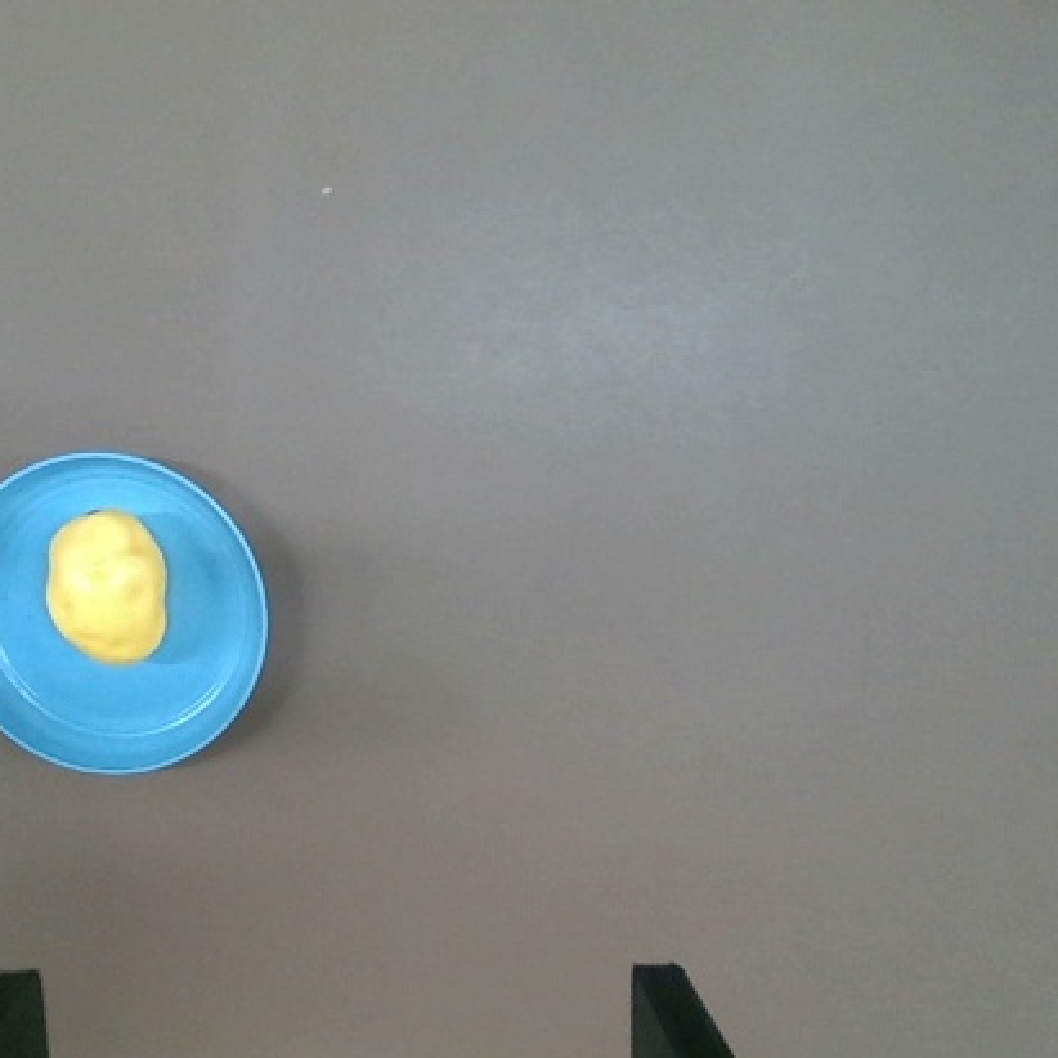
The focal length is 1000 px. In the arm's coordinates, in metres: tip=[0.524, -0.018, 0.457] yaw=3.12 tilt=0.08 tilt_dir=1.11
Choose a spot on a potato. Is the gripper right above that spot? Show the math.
Potato: at (109, 583)
Going straight down, the gripper lands at: (406, 579)
Error right in the picture ≈ -0.166 m
Error up in the picture ≈ 0.006 m
Picture right, in the arm's axes = (cos(yaw), sin(yaw)) = (cos(3.12), sin(3.12)) = (-1.000, 0.022)
Picture up, in the arm's axes = (-sin(yaw), cos(yaw)) = (-0.022, -1.000)
Move = error right × picture right + error up × picture up = -0.166 × (-1.000, 0.022) + 0.006 × (-0.022, -1.000) = (0.166, -0.010) m
Goal = tip + move = (0.524, -0.018) + (0.166, -0.010) = (0.690, -0.028) m
Distance to move = √(0.166² + (-0.010)²) = 0.166 m
Lined up (within 0.02 m)? 0.166 ≥ 0.02, so no
